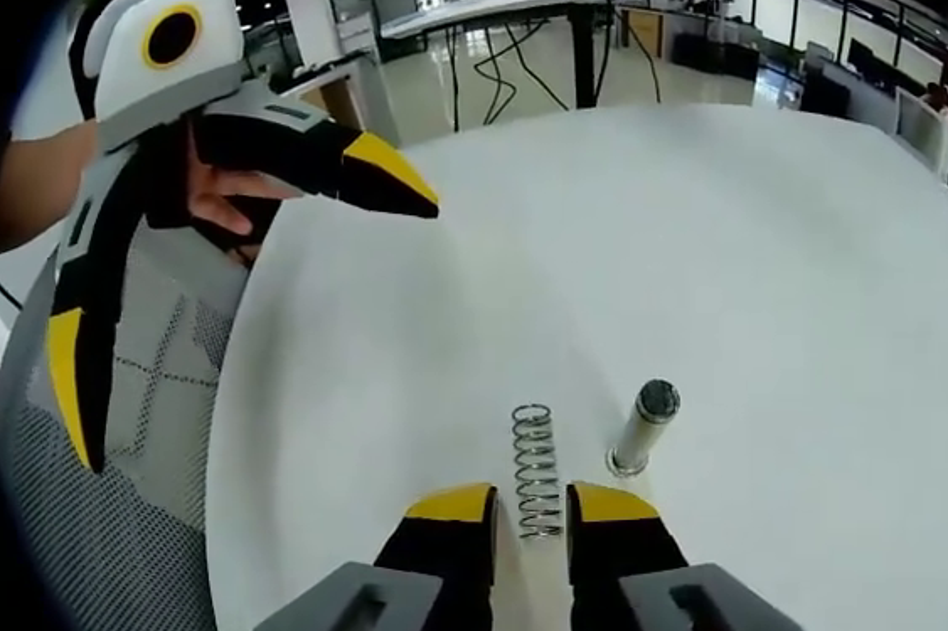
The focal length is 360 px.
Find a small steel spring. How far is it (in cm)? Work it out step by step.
Pixel: (537, 465)
Opposite edges: (513, 473), (557, 469)
Apparent span = sqrt((557 - 513)^2 + (473 - 469)^2) = 44 px
True span ≈ 1.7 cm
Depth = focal length * true span / apparent span = 360 * 1.7 / 44 = 13.9 cm
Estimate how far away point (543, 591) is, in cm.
10.2
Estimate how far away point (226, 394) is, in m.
0.169
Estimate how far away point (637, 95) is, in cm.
253.4
